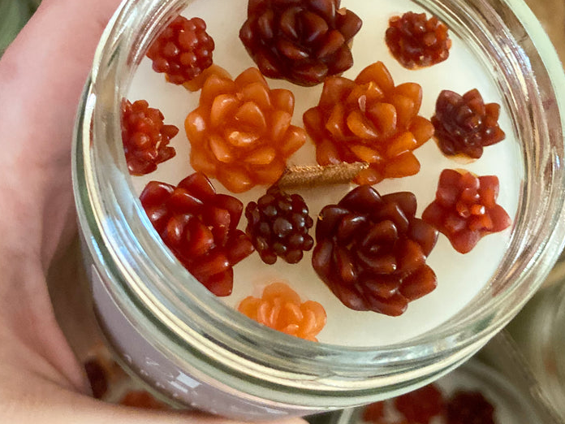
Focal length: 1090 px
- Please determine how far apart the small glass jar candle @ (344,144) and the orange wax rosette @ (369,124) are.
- 0.2 inches.
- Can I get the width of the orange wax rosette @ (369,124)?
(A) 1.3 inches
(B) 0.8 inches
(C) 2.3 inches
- B
